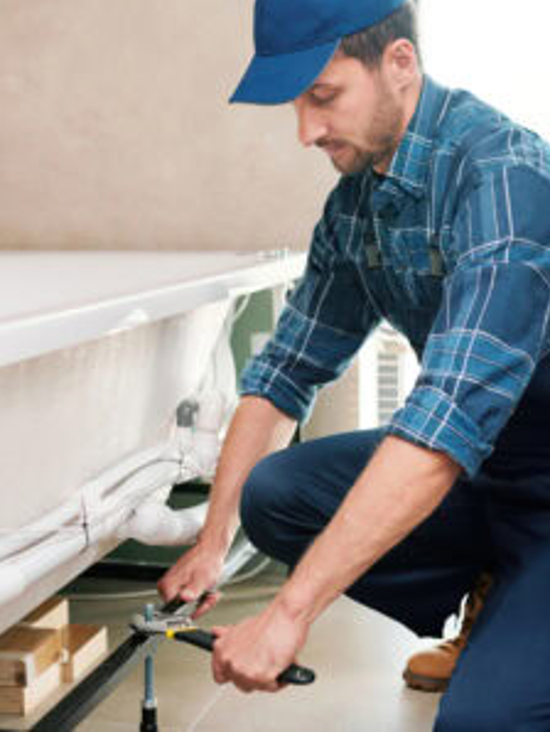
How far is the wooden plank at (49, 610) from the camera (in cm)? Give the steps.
Endpoints: (21, 620), (68, 620)
Real size: about 7.2 cm
Size in the image = 68 - 21 = 47 px
Focal length: about 1280 px
Depth = focal length * real size / size in the image = 1280 * 7.2 / 47 = 196.1 cm
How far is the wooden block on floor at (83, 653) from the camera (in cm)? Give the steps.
Endpoints: (76, 623), (76, 682)
Real size: about 9.4 cm
Size in the image = 682 - 623 = 59 px
Depth = focal length * real size / size in the image = 1280 * 9.4 / 59 = 203.9 cm
